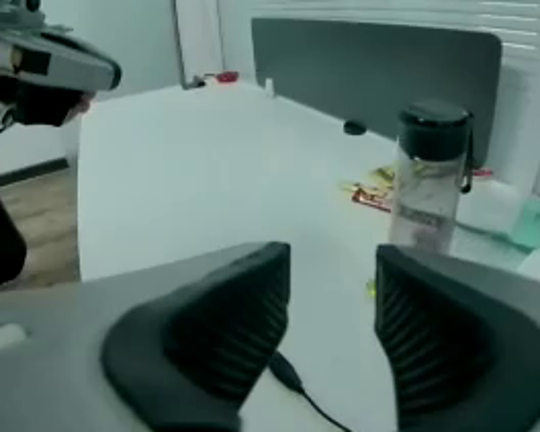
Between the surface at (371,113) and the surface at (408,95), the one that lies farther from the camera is the surface at (371,113).
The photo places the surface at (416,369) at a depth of 10 cm.
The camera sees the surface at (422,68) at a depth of 46 cm.
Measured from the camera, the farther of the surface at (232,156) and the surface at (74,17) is the surface at (74,17).
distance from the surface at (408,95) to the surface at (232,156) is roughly 38 cm
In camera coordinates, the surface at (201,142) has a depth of 71 cm.
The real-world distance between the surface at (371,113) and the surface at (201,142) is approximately 39 cm.
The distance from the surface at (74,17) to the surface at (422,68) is 217 cm.
